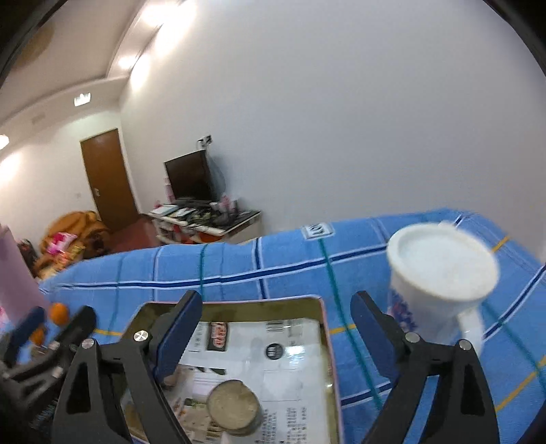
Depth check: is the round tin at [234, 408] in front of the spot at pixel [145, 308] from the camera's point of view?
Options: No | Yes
Yes
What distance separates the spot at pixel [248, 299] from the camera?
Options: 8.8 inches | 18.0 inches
8.8 inches
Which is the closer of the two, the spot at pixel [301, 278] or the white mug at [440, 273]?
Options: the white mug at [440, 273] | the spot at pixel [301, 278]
the white mug at [440, 273]
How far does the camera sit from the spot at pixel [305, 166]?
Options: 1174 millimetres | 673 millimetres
1174 millimetres
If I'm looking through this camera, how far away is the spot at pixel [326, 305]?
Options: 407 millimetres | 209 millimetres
209 millimetres
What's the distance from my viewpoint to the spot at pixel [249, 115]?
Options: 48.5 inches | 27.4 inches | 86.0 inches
48.5 inches
